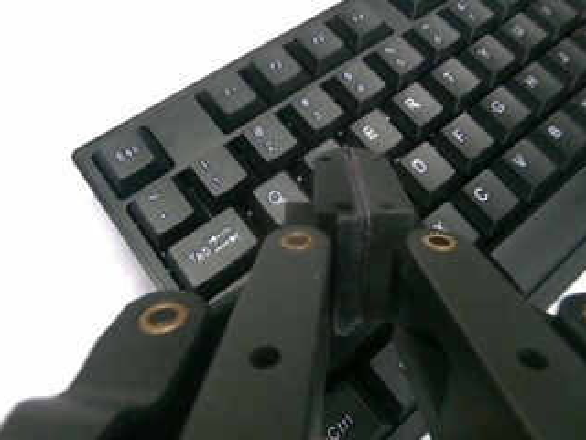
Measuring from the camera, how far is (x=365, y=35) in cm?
14.1

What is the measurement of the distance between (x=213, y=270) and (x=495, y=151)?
98mm

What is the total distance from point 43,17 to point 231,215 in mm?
134

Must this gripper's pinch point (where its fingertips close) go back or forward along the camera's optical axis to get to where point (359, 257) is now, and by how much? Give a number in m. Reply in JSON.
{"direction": "back", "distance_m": 0.022}

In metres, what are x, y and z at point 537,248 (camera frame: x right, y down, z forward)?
(0.073, 0.008, 0.113)

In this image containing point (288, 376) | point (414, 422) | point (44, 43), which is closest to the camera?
point (288, 376)

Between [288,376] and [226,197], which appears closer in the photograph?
[288,376]

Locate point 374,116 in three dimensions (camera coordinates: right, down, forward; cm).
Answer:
(2.7, -3.4, 12.8)

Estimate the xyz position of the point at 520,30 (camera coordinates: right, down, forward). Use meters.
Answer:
(0.085, -0.071, 0.142)

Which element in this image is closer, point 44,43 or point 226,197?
point 226,197

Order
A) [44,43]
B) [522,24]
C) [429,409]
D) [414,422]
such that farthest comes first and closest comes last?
[44,43]
[522,24]
[414,422]
[429,409]

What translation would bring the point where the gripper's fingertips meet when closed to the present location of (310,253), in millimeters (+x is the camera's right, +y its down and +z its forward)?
(-8, 11, -33)

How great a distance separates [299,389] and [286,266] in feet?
0.086

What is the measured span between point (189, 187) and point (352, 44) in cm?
7.8

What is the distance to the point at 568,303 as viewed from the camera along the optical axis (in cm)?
6.1

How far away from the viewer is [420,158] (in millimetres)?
122

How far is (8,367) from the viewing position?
4.77 inches

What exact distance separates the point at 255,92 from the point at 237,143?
0.066ft

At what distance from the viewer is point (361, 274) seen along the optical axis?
0.284ft

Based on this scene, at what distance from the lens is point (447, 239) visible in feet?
0.255

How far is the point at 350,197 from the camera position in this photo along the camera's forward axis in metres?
0.089

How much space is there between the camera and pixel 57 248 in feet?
0.444

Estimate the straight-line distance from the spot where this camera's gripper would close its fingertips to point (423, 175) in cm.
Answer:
3.3

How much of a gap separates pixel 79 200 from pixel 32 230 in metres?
0.017

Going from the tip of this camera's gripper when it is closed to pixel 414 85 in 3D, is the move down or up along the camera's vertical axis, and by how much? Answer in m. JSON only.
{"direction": "up", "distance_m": 0.041}

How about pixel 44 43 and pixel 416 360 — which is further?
pixel 44 43

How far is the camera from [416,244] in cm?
7.6
